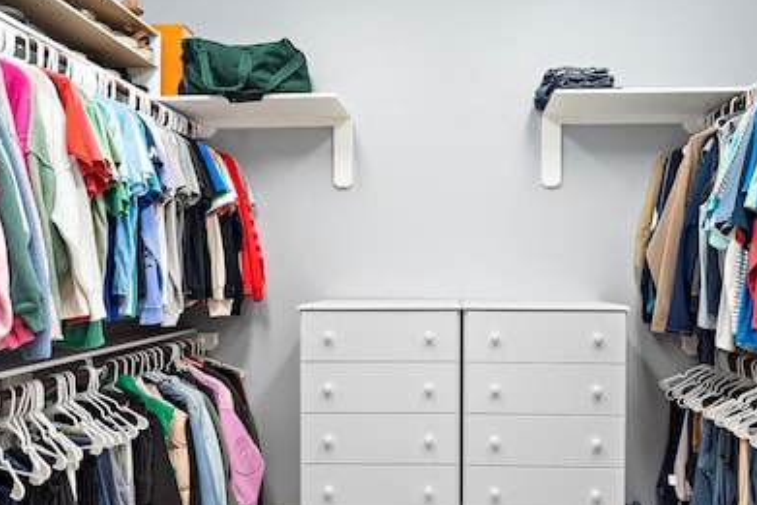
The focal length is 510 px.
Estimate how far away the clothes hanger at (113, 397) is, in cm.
163.2
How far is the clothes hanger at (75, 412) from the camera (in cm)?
152.1
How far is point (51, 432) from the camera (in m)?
1.427
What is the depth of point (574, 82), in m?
2.074
